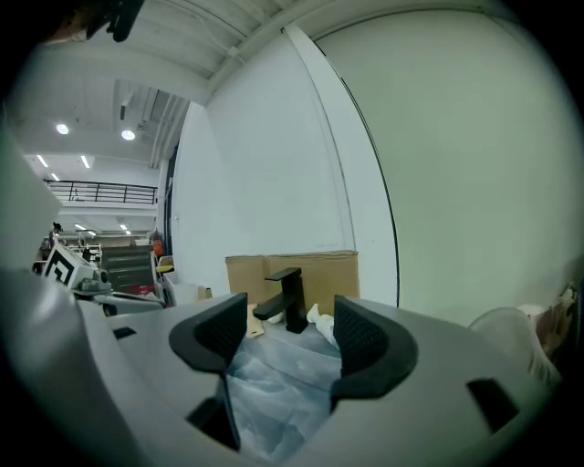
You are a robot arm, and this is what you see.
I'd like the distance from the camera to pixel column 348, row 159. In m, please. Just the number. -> 0.324
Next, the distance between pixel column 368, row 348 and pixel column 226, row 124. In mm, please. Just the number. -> 1190
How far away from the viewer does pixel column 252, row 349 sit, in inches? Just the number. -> 14.2
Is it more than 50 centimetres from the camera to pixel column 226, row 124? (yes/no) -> Yes.
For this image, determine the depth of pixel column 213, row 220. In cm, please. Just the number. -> 81.3
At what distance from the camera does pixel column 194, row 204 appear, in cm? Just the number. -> 105.1
